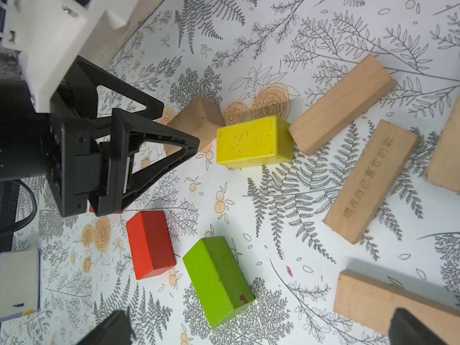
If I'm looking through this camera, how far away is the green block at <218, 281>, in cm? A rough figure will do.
About 21 cm from the camera.
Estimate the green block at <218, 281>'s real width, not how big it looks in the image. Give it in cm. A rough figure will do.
Probably around 4 cm.
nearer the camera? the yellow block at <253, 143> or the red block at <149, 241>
It's the yellow block.
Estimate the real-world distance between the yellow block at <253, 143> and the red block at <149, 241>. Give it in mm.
Approximately 152 mm.
